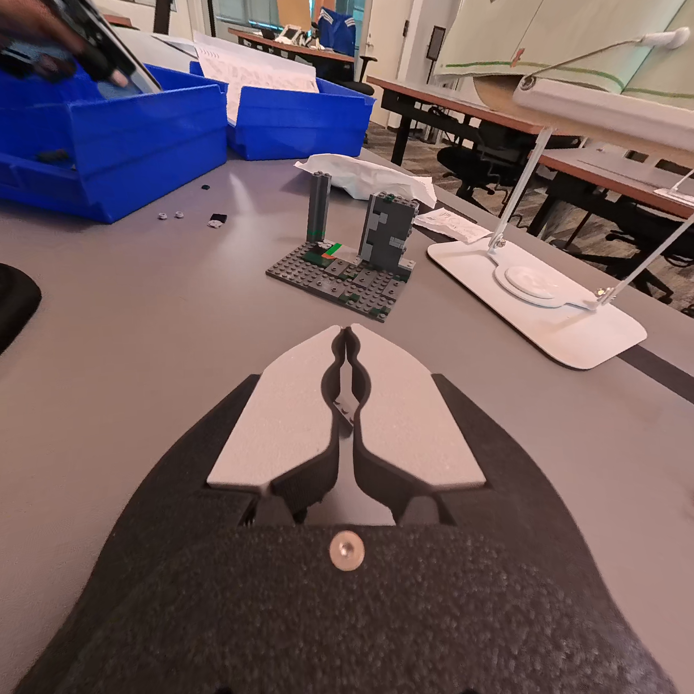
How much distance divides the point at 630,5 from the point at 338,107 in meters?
0.441

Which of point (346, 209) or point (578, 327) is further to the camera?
point (346, 209)

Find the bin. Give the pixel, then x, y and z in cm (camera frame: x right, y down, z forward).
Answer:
[142, 150], at (-22.1, -21.2, 31.5)

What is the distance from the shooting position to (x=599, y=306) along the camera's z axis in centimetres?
34.2

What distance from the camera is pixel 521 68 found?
0.833 ft

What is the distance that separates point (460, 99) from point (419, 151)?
2752 mm

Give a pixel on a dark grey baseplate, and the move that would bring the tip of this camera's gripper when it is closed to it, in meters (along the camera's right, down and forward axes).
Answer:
(338, 289), offset (-0.009, -0.047, 0.136)

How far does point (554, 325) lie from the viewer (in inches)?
11.87

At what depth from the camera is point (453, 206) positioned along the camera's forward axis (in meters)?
0.520

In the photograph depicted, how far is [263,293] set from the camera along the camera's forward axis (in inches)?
10.61

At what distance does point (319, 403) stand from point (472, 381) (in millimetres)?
185

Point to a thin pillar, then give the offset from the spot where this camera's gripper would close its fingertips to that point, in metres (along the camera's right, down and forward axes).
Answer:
[318,210], offset (-0.031, -0.141, 0.175)

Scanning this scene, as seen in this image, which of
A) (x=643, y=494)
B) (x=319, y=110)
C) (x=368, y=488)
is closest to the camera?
(x=368, y=488)

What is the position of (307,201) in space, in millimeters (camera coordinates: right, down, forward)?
(-59, -216, 431)

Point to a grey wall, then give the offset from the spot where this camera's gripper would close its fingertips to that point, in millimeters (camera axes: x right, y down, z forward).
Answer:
(388, 232), offset (42, -107, 151)

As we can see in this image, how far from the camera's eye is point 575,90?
0.759ft

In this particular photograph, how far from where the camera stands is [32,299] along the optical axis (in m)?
0.211

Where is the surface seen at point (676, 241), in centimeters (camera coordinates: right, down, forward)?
(130.0, -41.5, 115.1)

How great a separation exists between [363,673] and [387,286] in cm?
28.1

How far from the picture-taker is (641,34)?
0.210 meters

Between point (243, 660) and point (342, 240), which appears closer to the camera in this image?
point (243, 660)
